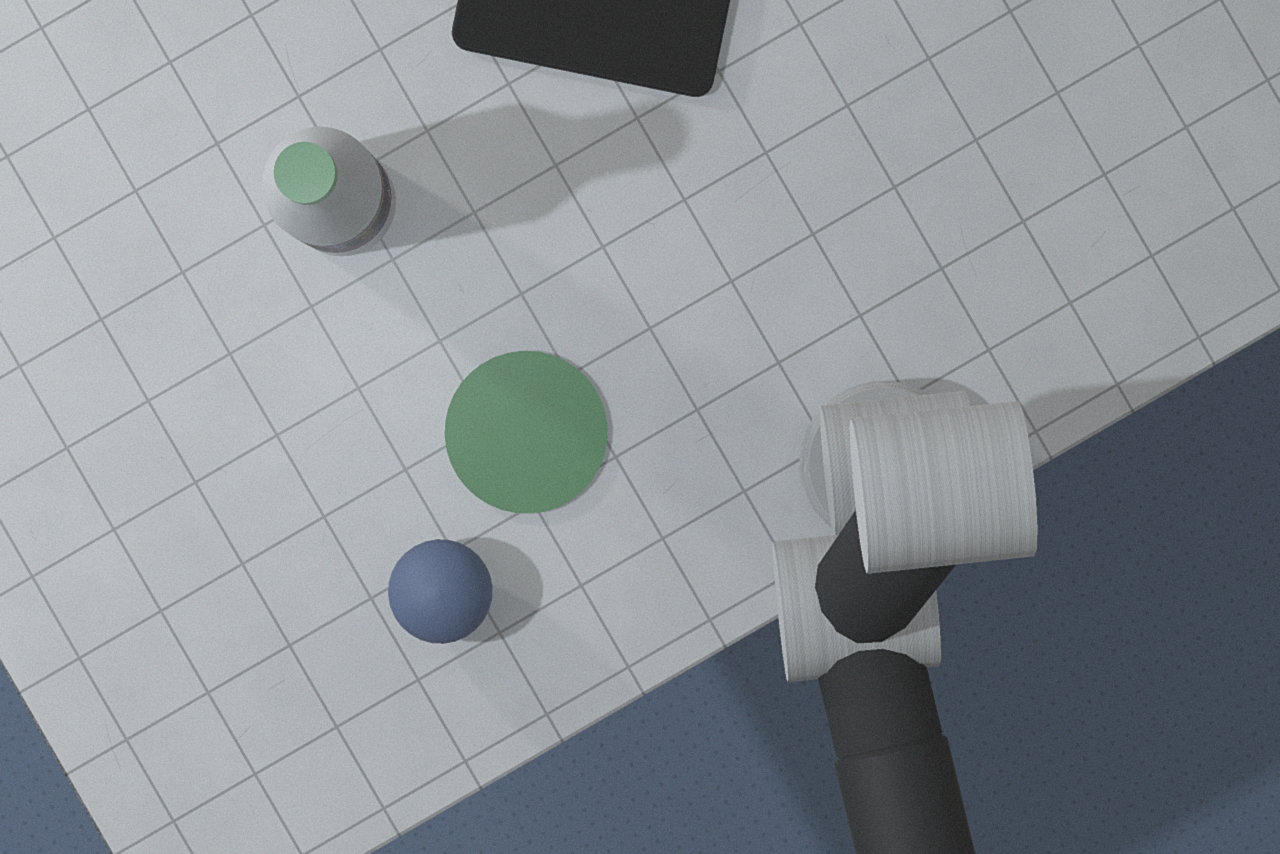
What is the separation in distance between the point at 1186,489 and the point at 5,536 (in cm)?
113.4

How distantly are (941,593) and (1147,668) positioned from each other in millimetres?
169

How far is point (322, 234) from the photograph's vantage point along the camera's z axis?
1927mm

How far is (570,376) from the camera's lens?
2072 millimetres

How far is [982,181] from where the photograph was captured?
2.076m

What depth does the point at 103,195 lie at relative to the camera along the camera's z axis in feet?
6.811

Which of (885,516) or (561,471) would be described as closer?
(885,516)

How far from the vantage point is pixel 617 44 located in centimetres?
206.8

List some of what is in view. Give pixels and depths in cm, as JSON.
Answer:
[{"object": "bottle", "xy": [328, 191], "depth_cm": 184.6}]

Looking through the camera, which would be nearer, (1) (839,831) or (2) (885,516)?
(2) (885,516)

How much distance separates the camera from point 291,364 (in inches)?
81.72

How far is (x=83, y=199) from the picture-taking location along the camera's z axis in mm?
2076

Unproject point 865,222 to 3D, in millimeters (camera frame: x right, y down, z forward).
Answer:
(124, -112, 2076)

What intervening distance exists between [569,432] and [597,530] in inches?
2.21

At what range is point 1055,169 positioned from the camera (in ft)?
6.811

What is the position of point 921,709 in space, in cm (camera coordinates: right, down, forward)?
(13.5, 13.5, 181.1)

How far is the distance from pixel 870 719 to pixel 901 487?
0.687 ft

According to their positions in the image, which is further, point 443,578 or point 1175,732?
point 1175,732
